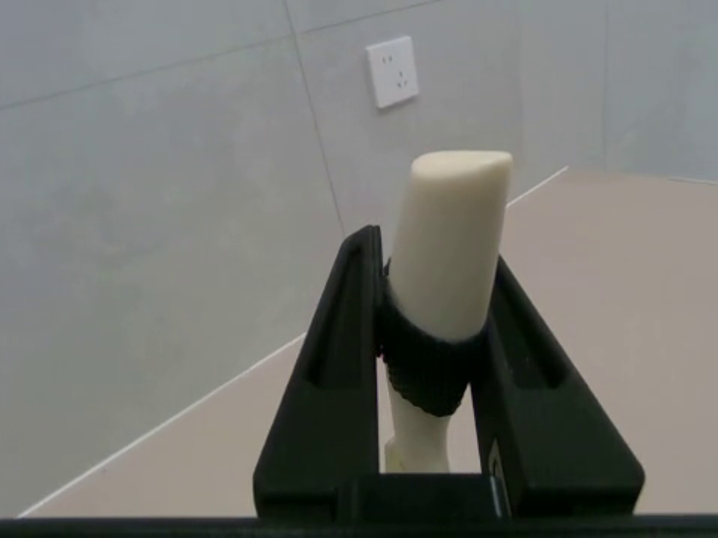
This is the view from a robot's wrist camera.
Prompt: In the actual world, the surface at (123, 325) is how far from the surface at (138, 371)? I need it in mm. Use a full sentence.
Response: The 3D distance between the surface at (123, 325) and the surface at (138, 371) comes to 59 mm.

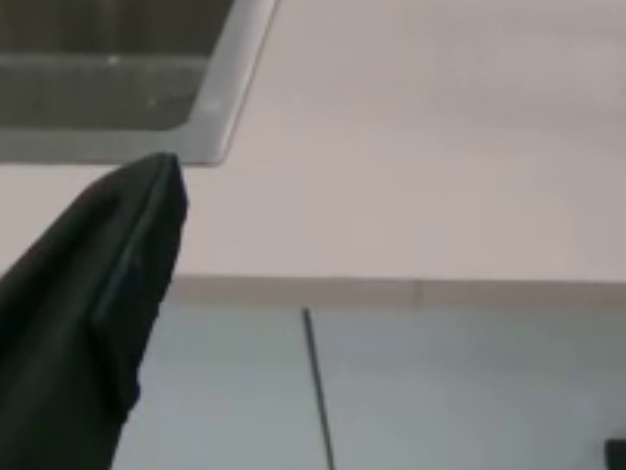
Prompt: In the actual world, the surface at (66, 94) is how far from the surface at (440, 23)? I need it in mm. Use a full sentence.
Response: The 3D distance between the surface at (66, 94) and the surface at (440, 23) comes to 390 mm.

